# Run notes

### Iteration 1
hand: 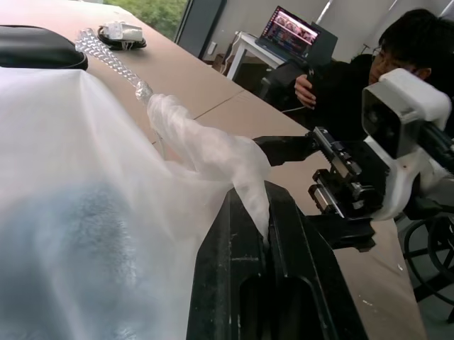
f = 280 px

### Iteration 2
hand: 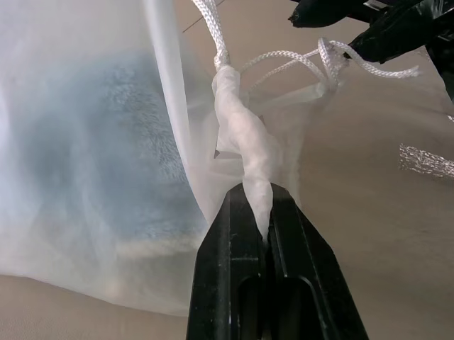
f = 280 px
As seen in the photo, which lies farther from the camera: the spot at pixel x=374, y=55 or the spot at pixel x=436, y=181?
The farther one is the spot at pixel x=436, y=181.
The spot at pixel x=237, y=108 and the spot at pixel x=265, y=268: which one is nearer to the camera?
The spot at pixel x=265, y=268 is in front.
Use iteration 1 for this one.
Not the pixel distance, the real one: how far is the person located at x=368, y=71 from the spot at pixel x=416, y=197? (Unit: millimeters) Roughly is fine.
Best guess: 964 mm.
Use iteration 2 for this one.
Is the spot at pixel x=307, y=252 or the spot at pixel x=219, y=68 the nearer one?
It's the spot at pixel x=307, y=252.
